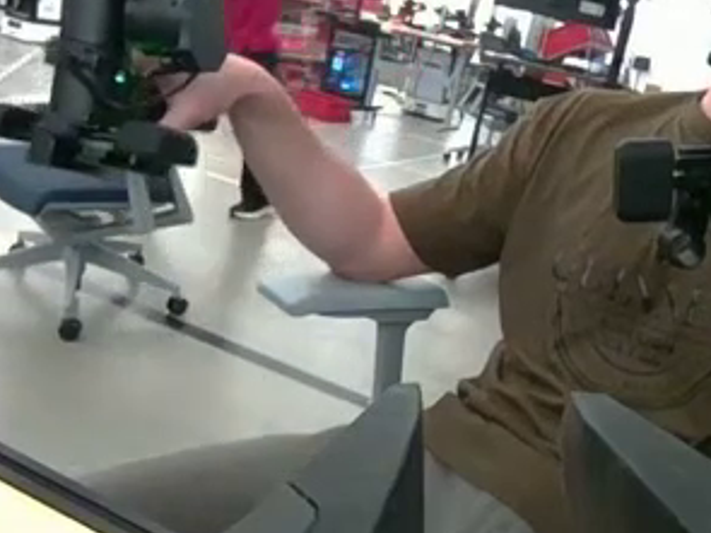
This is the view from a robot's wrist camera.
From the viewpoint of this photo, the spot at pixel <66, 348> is two hundred twenty-three centimetres away.
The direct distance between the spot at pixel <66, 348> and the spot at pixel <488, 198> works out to one hundred eighty-three centimetres.
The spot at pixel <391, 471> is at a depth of eight centimetres.
